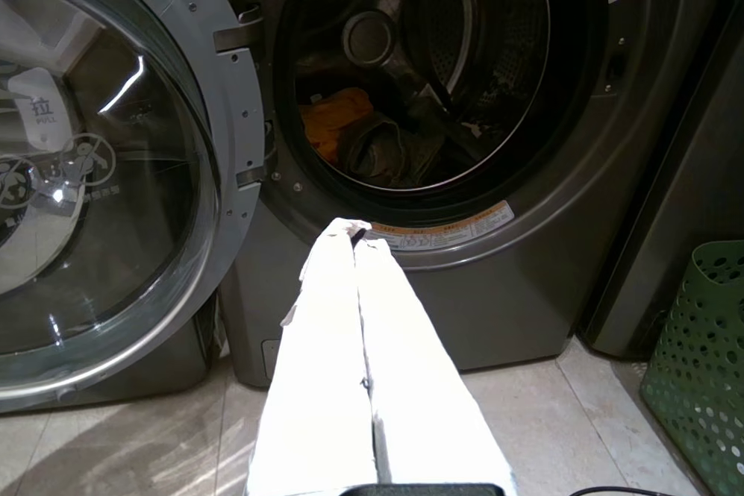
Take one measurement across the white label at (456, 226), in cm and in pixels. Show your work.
Actual span ≈ 20.3 cm
Edge pixels: (385, 239), (513, 217)
Apparent span = √((513 − 385)² + (239 − 217)²) = 130 px
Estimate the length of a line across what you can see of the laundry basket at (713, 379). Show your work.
Actual span ≈ 38.4 cm
Edge pixels: (713, 242), (713, 493)
Apparent span = 493 − 242 = 251 px
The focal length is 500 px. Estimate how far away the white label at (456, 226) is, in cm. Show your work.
Depth = focal length × actual span ÷ apparent span = 500 × 20.3 ÷ 130 = 78.1 cm
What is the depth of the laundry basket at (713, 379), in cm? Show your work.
Depth = focal length × actual span ÷ apparent span = 500 × 38.4 ÷ 251 = 76.5 cm
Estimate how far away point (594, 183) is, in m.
0.72
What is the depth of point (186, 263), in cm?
60.2
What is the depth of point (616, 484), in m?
0.78
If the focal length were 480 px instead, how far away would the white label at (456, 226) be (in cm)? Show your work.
Depth = focal length × actual span ÷ apparent span = 480 × 20.3 ÷ 130 = 75.0 cm
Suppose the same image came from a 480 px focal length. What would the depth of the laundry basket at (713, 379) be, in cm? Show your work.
Depth = focal length × actual span ÷ apparent span = 480 × 38.4 ÷ 251 = 73.4 cm
